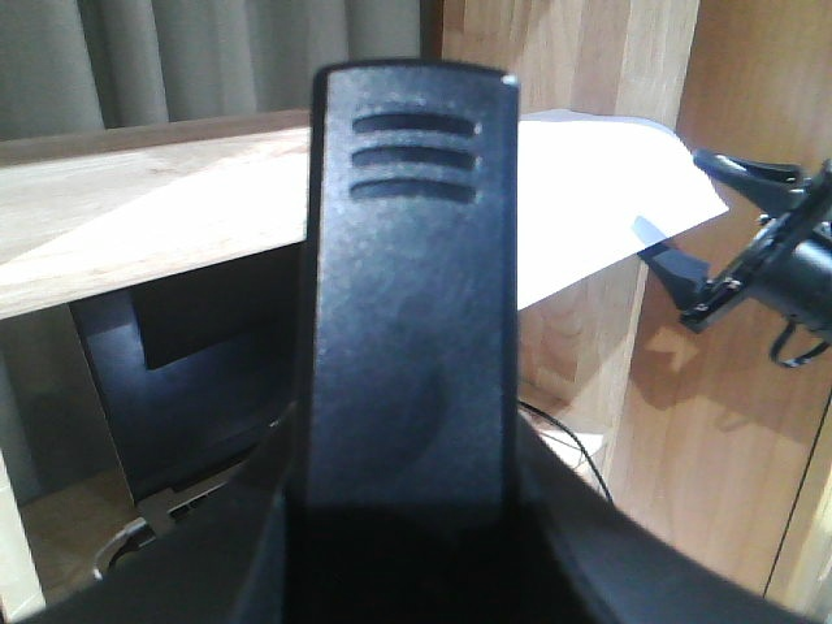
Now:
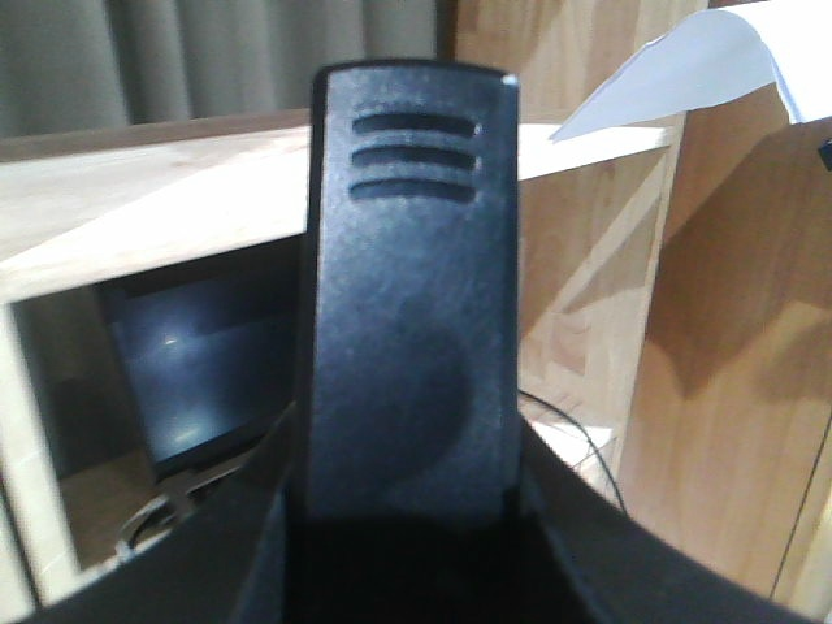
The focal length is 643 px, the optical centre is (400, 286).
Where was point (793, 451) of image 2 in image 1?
[785, 455]
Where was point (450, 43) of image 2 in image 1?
[435, 43]
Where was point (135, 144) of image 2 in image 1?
[110, 150]
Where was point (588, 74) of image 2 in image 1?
[577, 75]
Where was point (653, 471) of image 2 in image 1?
[643, 475]
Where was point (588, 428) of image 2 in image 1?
[579, 435]
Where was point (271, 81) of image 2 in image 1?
[250, 83]
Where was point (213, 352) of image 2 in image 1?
[194, 365]
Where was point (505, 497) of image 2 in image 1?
on the gripper
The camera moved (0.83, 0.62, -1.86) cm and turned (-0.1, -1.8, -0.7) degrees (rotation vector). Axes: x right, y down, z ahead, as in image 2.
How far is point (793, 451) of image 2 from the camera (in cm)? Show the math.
Same point in image 1: (785, 455)
Lens distortion: small
Corrected for the turn = (785, 455) rotated by (0.1, 1.8, 0.7) degrees = (811, 462)
Disparity in x = 811 - 793 = 18 px
Pixels from centre = 811 - 400 = 411 px
Depth = (focal length × move right - pixels from centre × move ahead) / disparity = (643 × 0.83 - 411 × (-1.86)) / 18 = (533.69 - (-764.46)) / 18 = 1298.15 / 18 = 72.1 cm
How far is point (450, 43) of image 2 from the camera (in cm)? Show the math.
Same point in image 1: (435, 43)
Lens distortion: small
Corrected for the turn = (435, 43) rotated by (0.1, 1.8, 0.7) degrees = (458, 42)
Disparity in x = 458 - 450 = 8 px, too small to triangulate
Estimated depth ≈ 79.0 cm
